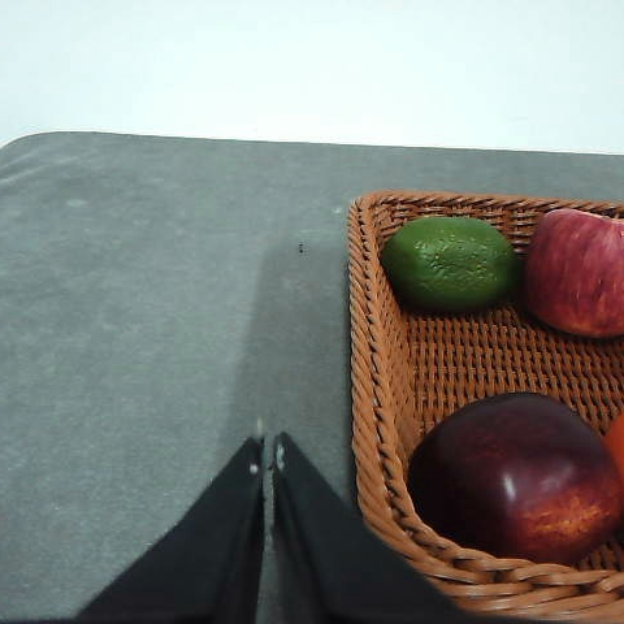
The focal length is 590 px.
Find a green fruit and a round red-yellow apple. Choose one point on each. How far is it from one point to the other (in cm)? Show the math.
Green fruit: pixel (446, 263), depth ≈ 34.1 cm
Round red-yellow apple: pixel (593, 273), depth ≈ 31.4 cm
Offset across the image ≈ 7.0 cm
Depth offset = 34.1 - 31.4 = 2.7 cm
Total distance = √(offset across the image² + depth offset²) = √(7.0² + 2.7²) = 7.5 cm
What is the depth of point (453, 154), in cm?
68.9
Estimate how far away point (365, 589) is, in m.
0.073
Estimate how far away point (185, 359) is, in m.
0.348
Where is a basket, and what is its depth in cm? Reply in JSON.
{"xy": [420, 364], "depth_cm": 32.6}
